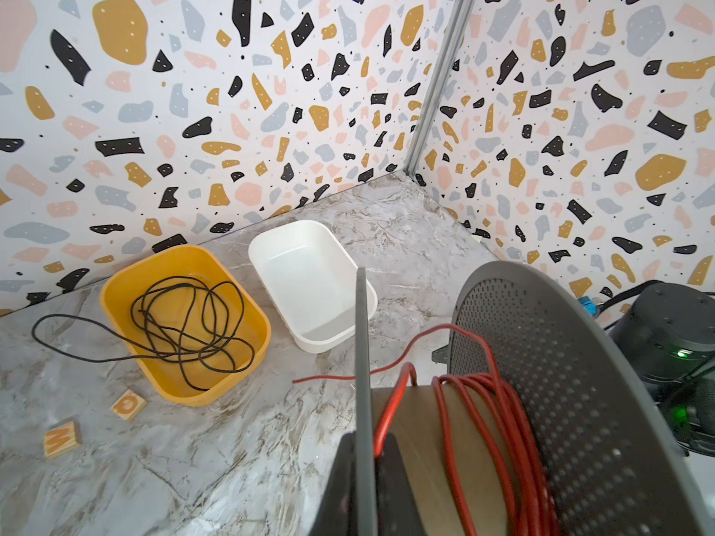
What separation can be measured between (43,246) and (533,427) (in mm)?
648

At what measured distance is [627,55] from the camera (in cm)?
51.6

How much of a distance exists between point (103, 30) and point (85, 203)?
0.729ft

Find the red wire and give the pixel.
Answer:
(496,418)

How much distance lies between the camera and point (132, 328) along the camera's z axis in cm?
48.1

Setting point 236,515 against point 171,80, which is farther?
point 171,80

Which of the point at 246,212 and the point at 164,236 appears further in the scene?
the point at 246,212

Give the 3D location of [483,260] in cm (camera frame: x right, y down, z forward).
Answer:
(31.7, -1.4, 74.0)

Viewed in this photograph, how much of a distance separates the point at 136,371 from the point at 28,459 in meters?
0.136

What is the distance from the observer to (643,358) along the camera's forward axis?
22.5 cm

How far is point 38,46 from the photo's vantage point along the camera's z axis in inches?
13.80

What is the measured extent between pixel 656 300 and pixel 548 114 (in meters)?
0.541

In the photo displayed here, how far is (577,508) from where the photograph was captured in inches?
3.15

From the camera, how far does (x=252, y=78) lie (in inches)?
19.98

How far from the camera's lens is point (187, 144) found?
509mm

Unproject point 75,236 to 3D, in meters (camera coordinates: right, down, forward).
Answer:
(-0.433, -0.045, 0.491)

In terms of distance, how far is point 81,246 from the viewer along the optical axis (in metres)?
0.507

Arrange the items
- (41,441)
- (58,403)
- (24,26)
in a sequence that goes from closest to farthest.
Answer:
(24,26) → (41,441) → (58,403)
